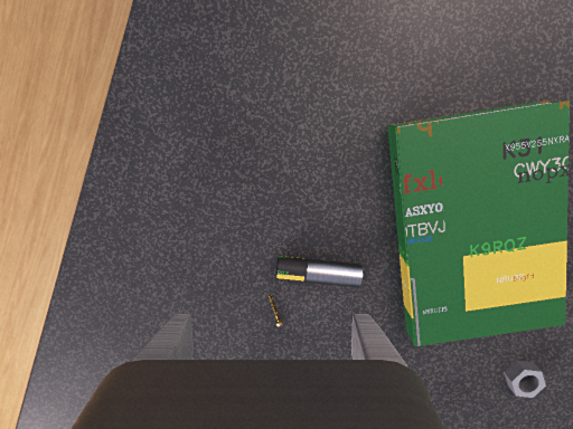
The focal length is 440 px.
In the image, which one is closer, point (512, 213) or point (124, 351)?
point (512, 213)

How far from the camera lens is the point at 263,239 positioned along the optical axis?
34.4 cm

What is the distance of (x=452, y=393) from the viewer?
15.16 inches

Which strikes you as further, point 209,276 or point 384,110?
point 209,276

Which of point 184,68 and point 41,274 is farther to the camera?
point 41,274

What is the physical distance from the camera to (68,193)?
117.9 cm

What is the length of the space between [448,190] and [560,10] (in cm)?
14.3

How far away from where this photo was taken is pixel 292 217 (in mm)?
339

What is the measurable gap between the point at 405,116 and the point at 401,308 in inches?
6.08

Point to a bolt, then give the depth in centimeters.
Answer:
[279, 321], 35.9 centimeters

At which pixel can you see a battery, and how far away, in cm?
[319,272], 33.3 cm

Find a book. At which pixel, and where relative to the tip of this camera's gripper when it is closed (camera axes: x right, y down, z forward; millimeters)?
(482,220), offset (147, -41, 150)

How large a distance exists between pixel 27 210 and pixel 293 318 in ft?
3.578

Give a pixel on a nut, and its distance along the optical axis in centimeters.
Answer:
(527, 384), 37.7 centimeters

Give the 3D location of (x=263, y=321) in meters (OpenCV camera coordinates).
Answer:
(-0.019, 0.088, 0.363)

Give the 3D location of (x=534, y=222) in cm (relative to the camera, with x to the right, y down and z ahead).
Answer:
(17.9, 0.6, 31.8)

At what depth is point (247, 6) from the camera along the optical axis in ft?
0.978

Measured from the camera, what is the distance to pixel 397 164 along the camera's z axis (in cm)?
30.8

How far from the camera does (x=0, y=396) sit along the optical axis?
4.424 feet

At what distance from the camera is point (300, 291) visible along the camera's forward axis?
1.169ft

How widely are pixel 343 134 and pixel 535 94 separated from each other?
0.140 m
